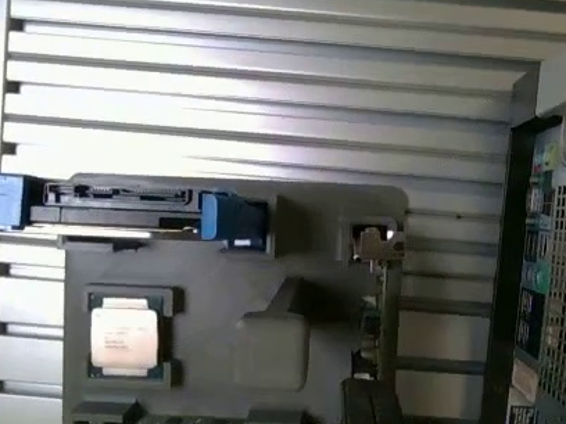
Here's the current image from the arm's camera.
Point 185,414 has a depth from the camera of 35.6 cm.
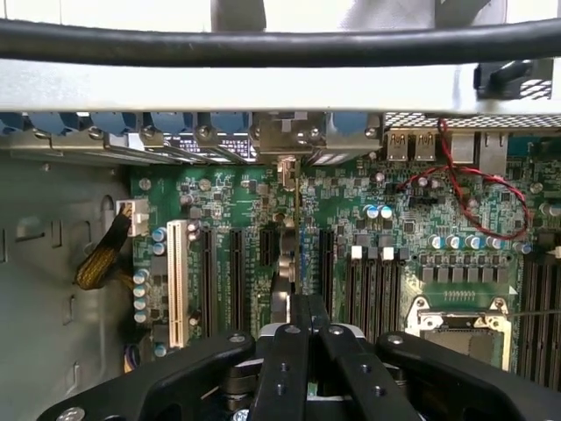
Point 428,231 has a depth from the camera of 23.9 cm.
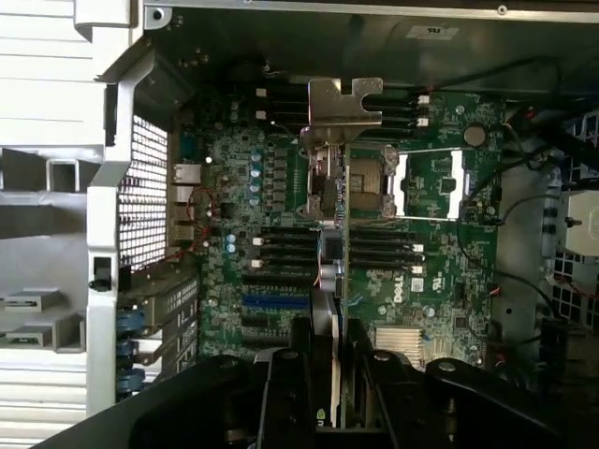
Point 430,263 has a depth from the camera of 35.2 cm.
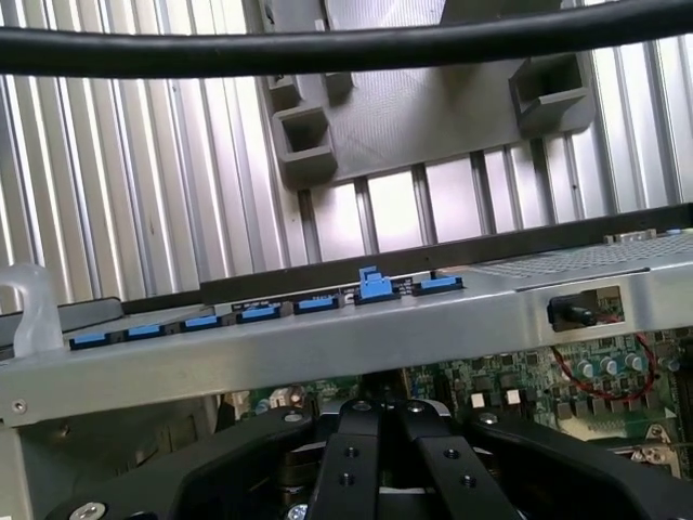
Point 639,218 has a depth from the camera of 25.8 cm.
